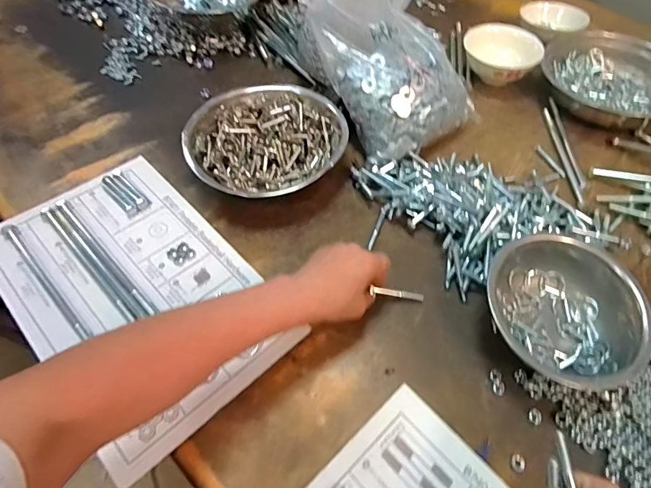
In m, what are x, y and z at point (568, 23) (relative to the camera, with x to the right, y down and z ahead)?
(0.508, -0.462, 0.821)

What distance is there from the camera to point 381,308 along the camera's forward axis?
0.497 m

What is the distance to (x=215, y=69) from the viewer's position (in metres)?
0.797

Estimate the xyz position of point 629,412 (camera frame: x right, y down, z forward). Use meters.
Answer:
(0.322, 0.179, 0.409)

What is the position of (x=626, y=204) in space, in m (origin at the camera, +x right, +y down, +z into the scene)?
(0.449, -0.058, 0.578)

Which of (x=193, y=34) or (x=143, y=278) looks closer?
(x=143, y=278)

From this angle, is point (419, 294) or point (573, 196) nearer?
point (419, 294)

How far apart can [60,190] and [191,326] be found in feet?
1.361

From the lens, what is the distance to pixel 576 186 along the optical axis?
0.603 metres

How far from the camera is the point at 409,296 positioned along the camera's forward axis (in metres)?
0.503

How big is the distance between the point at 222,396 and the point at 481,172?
452mm

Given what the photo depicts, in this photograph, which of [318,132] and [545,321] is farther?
[318,132]

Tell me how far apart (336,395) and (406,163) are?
1.127ft

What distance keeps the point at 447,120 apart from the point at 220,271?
0.405 metres

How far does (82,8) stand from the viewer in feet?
3.025

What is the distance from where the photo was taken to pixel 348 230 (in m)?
0.563

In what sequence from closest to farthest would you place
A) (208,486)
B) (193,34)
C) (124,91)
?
(208,486)
(124,91)
(193,34)

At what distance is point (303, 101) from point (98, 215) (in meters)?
0.327

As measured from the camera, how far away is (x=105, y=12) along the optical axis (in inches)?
36.04

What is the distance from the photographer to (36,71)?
2.625 ft

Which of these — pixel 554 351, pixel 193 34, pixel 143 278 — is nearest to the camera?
pixel 554 351

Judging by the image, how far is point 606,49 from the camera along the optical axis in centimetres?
73.8

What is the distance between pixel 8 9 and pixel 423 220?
0.982 m
